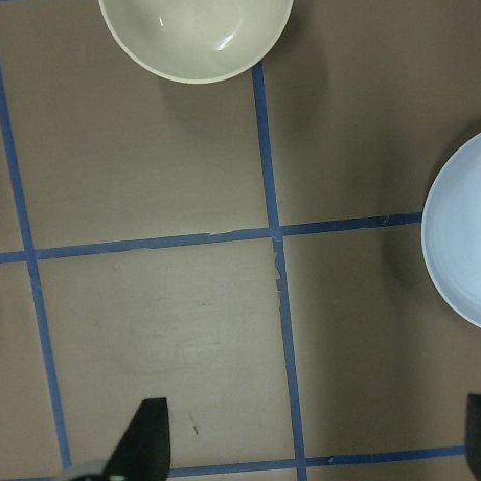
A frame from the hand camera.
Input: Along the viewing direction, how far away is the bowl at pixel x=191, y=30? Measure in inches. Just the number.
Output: 16.9
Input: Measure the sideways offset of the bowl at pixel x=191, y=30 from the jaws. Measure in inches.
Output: 3.5 to the left
